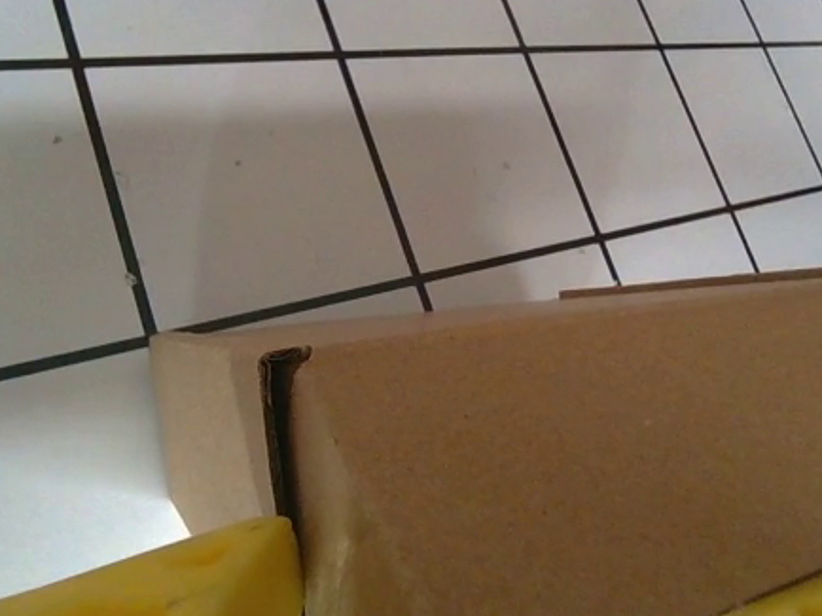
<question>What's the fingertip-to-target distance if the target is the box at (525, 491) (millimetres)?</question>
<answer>21 mm</answer>
